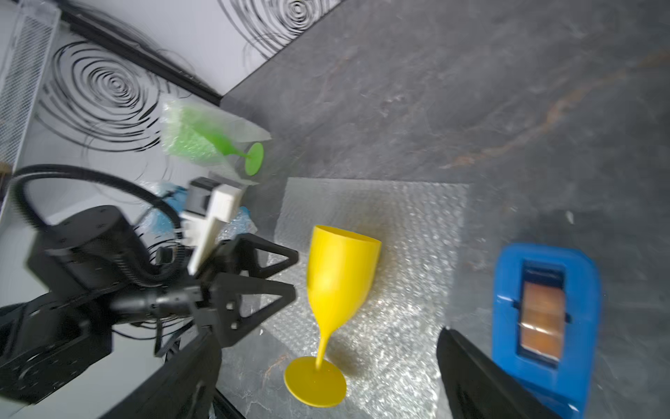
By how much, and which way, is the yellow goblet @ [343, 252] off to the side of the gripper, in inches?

0.5in to the right

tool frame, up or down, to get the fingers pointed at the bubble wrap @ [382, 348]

down

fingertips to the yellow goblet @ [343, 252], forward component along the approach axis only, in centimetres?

approx. 14.2cm

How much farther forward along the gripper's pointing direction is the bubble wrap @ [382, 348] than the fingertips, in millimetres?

approx. 114mm

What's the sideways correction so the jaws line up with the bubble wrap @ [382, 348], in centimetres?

6.1cm to the right

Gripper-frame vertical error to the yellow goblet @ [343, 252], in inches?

2.5in down

